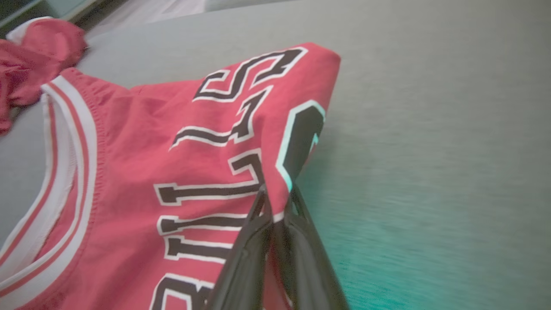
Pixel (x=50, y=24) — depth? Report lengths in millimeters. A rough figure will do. ~323mm
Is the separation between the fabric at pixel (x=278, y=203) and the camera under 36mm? Nope
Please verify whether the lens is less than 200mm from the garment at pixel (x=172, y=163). Yep
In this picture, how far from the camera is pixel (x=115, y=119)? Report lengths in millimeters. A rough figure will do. ~139mm
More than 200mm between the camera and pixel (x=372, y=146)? Nope
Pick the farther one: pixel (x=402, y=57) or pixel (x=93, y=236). Pixel (x=402, y=57)
